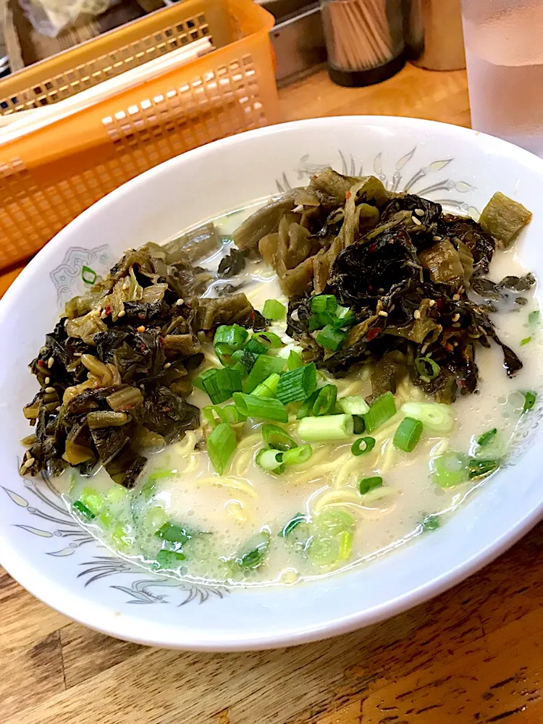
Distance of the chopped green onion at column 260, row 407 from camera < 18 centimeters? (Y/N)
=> N
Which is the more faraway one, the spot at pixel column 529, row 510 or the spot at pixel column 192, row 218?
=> The spot at pixel column 192, row 218
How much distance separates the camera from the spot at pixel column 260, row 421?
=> 37.6 centimeters
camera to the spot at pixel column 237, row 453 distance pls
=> 36.7 centimeters
